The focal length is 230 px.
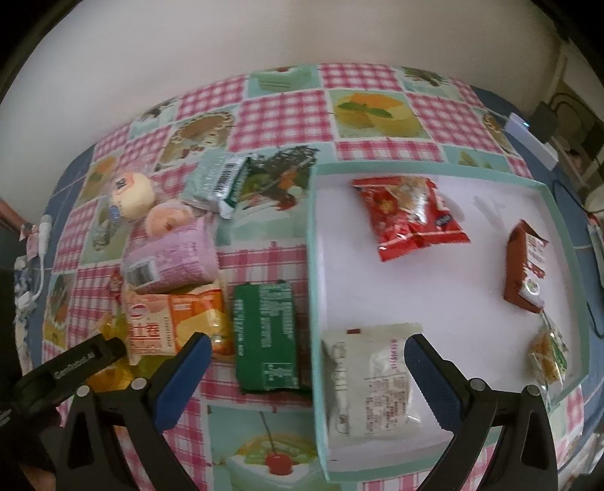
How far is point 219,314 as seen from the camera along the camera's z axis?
14.7 centimetres

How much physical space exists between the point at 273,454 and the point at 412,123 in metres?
0.373

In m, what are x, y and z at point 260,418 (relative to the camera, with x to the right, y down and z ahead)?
(-0.033, 0.111, 0.141)

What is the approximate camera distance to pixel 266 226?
19.7cm

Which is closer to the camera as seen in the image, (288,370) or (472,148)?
(288,370)

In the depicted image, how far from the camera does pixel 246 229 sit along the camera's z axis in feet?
0.650

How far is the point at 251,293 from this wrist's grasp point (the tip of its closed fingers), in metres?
0.046

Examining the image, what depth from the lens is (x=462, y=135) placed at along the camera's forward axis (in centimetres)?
22.2

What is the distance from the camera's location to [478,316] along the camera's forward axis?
146mm

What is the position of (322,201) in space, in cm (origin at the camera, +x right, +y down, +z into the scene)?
(1.4, -5.5, 19.5)

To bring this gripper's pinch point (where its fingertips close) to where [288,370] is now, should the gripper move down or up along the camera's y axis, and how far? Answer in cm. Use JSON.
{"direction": "down", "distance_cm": 2.6}

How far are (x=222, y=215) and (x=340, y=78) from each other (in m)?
0.284

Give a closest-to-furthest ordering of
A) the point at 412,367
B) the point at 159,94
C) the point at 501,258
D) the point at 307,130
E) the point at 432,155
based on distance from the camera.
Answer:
the point at 412,367 → the point at 501,258 → the point at 432,155 → the point at 307,130 → the point at 159,94

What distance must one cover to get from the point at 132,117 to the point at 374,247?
1.736 feet

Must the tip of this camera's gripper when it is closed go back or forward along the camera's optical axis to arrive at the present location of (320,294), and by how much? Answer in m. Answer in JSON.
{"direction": "forward", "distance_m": 0.038}

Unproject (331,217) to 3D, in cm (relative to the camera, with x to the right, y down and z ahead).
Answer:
(2.1, -4.0, 18.9)

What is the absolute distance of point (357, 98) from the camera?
25.5 cm

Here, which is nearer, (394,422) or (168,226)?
(394,422)

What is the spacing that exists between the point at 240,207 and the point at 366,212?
11.5 centimetres

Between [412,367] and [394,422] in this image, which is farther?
[394,422]

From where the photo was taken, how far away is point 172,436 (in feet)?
0.444

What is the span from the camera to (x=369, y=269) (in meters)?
0.171

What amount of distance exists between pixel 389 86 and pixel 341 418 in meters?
0.407

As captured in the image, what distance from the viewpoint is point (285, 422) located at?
139 millimetres

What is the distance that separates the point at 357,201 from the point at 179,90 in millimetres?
453

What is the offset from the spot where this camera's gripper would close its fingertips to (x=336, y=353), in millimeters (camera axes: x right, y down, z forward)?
(17, 17, 6)

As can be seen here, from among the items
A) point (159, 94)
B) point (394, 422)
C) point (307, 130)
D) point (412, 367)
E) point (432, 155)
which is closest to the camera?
point (412, 367)
